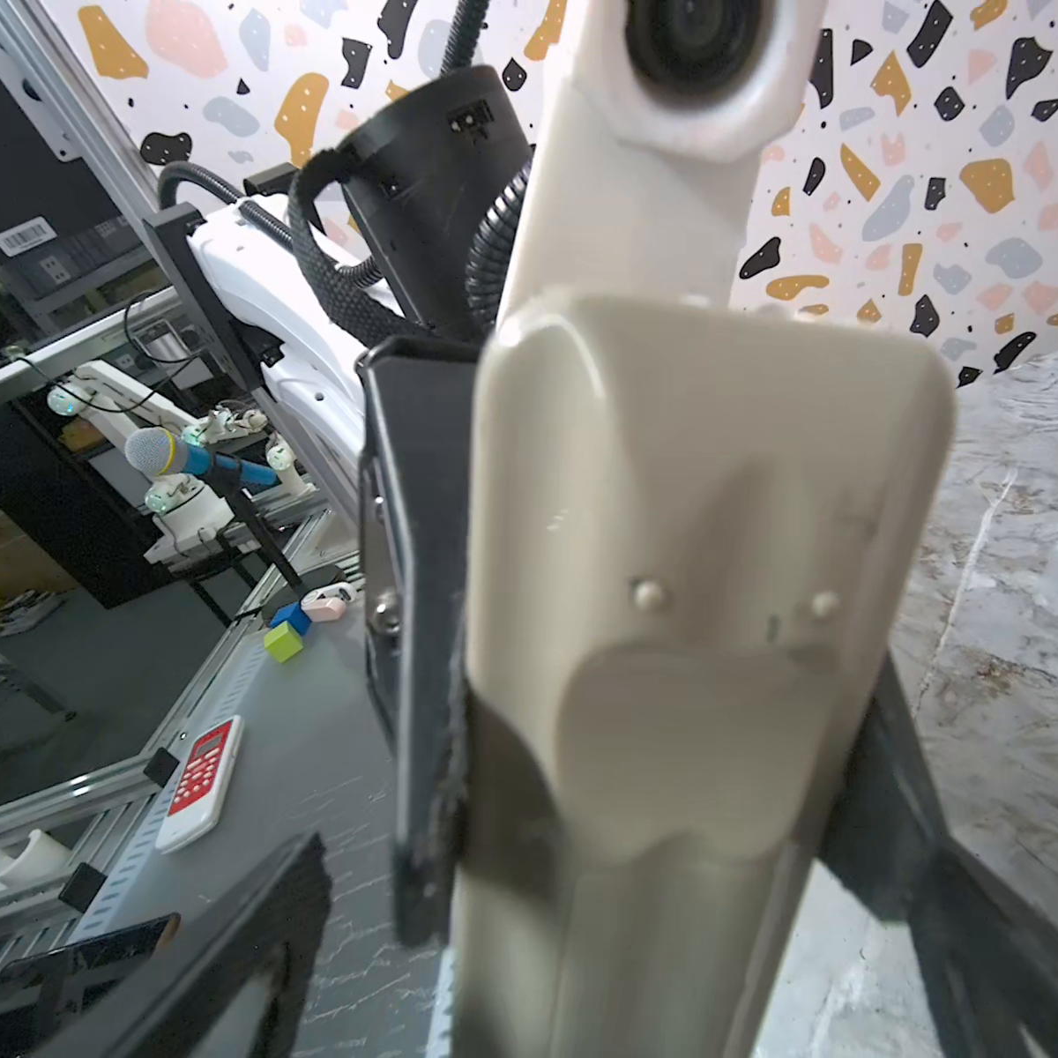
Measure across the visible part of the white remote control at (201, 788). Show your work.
Physical size ≈ 12.5 cm
Edge pixels: (179, 847), (229, 719)
Size in the image = √((229 - 179)² + (847 - 719)²) = 137 px
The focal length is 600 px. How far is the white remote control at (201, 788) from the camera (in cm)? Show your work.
Distance = focal length · physical size / size in the image = 600 · 12.5 / 137 = 54.7 cm
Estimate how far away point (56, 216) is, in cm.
65.1
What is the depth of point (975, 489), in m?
0.508
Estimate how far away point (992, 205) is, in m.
0.616
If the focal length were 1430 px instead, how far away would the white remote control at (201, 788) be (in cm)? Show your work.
Distance = focal length · physical size / size in the image = 1430 · 12.5 / 137 = 130.5 cm
